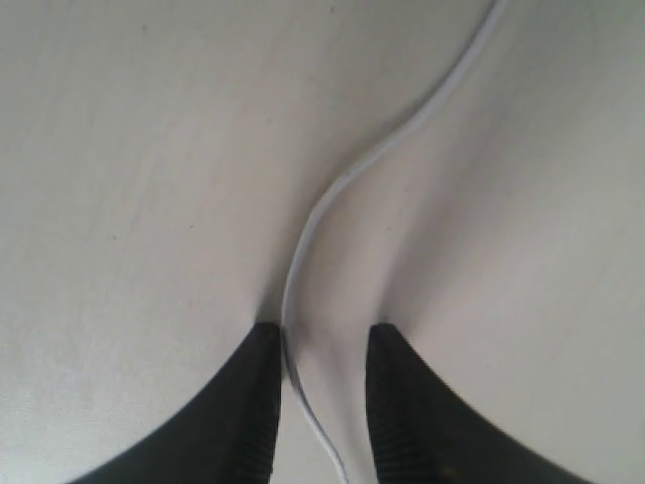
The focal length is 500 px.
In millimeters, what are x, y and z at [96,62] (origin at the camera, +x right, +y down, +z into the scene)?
(-47, -34, 105)

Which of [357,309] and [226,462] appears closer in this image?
[226,462]

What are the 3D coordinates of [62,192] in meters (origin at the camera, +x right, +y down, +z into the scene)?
(-0.058, -0.007, 0.112)

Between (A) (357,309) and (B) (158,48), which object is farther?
(A) (357,309)

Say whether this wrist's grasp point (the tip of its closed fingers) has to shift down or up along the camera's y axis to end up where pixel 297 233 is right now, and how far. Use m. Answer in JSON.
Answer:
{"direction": "up", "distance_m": 0.031}

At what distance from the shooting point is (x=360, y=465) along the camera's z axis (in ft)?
0.498

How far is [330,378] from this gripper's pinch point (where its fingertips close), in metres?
0.022

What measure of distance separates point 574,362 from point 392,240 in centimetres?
7.3

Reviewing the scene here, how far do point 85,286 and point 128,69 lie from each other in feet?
0.172

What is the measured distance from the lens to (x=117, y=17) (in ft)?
0.336

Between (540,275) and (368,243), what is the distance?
0.168 ft

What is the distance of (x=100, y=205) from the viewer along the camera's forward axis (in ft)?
0.375

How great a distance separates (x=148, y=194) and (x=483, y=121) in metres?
0.082

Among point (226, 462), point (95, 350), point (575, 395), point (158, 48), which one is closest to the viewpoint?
point (226, 462)

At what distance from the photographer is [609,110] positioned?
12.6cm

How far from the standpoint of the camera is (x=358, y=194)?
12.3cm

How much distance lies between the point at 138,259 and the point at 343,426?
0.076 m

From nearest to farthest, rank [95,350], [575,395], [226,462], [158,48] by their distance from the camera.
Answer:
[226,462]
[158,48]
[95,350]
[575,395]

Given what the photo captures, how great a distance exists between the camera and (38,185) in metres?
0.111

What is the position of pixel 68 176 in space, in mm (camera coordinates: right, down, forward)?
(-56, -10, 111)

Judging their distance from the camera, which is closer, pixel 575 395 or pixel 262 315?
pixel 262 315

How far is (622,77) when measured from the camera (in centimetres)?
12.4

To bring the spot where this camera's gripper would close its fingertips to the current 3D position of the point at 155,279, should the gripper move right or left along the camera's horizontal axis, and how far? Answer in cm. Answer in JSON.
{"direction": "left", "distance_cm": 4.2}

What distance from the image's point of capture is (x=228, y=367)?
0.308 ft

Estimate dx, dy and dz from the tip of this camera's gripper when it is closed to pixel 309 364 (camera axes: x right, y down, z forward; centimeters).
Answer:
(-0.5, 0.5, 1.7)

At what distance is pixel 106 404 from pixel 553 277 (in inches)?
4.96

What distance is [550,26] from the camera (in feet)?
0.383
